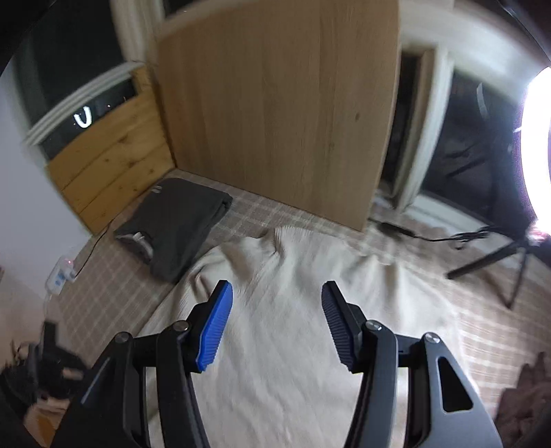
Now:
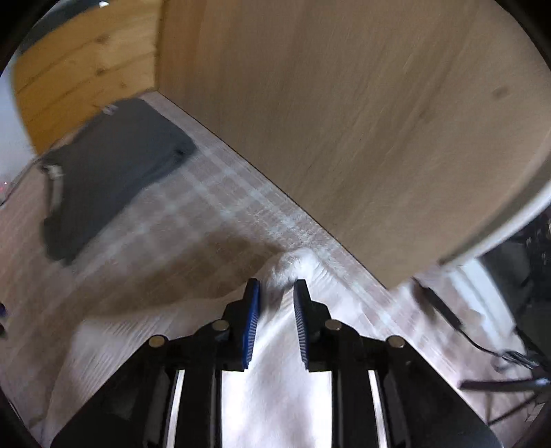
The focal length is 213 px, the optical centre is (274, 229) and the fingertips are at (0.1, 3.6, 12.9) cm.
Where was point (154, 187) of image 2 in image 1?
[218, 225]
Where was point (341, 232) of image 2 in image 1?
[323, 212]
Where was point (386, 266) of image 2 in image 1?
[350, 217]
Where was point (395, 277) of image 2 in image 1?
[359, 222]
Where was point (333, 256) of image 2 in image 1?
[324, 225]
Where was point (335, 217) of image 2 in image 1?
[317, 206]
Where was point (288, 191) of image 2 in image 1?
[290, 203]
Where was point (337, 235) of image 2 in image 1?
[322, 215]
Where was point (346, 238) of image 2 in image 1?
[327, 214]
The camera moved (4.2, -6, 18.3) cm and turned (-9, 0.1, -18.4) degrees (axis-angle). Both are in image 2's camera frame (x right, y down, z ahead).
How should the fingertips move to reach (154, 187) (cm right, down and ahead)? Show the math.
In image 1: (218, 225)
Lens distortion: too large to triangulate
Estimated depth ≈ 22.2 cm
Right of the camera ≈ -14.5 cm
Down from the camera ≈ -5.0 cm
From the fingertips = (right, down, depth) - fingertips = (-14.5, -5.0, 22.2) - (0.1, 3.6, 12.9) = (-14.6, -8.6, 9.3) cm
Between the fingers? no
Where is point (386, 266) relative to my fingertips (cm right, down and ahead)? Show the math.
In image 1: (350, 217)
Lens distortion: large, but it has little effect on this depth
Corrected for the turn = (350, 217) rotated by (9, -0.1, 18.4) degrees = (356, 209)
Shift in y = 209 - 266 = -57 px
Pixels from centre = 209 - 229 = -20 px
Depth = (focal length * move down - pixels from centre * move ahead) / shift = (213 * (-6) - (-20) * 18.3) / (-57) = (-1278 - (-366)) / (-57) = -912 / (-57) = 16.0 cm
Right of the camera ≈ 9.4 cm
Down from the camera ≈ 3.1 cm
From the fingertips = (right, down, depth) - fingertips = (9.4, 3.1, 16.0) - (0.1, 3.6, 12.9) = (9.3, -0.5, 3.1) cm
Between the fingers? no
